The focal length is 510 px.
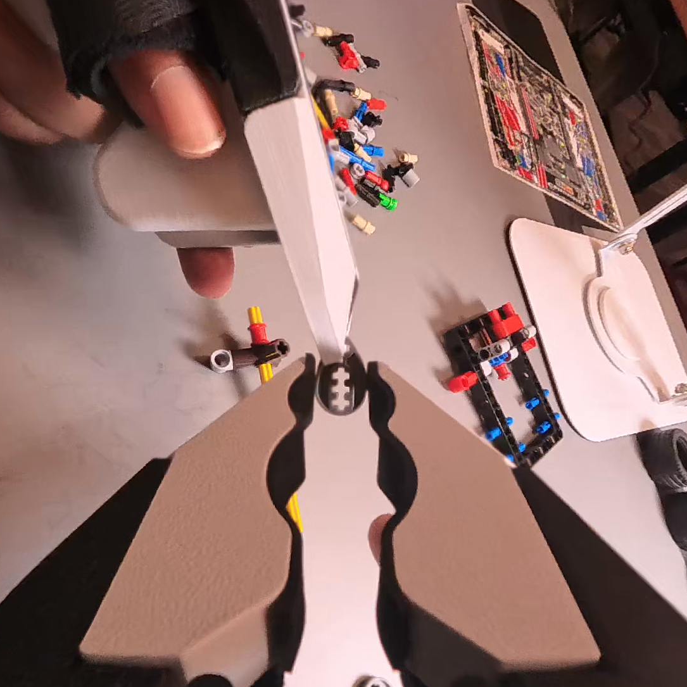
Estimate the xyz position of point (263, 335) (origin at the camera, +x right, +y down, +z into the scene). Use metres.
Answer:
(-0.030, -0.001, 0.196)

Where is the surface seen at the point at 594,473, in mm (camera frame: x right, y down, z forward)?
(165, 88, 325)

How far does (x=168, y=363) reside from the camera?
0.606 feet

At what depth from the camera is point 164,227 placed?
0.14 meters

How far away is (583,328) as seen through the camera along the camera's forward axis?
15.05 inches

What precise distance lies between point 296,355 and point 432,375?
0.08 m

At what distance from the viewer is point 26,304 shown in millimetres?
166

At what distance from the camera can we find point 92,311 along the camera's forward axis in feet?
0.58

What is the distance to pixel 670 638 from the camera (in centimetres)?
6.1

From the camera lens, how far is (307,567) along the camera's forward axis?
18.3cm

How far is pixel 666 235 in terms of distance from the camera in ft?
6.05

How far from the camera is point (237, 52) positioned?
118mm

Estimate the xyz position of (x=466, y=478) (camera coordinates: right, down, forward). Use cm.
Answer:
(2.2, 2.5, 8.8)
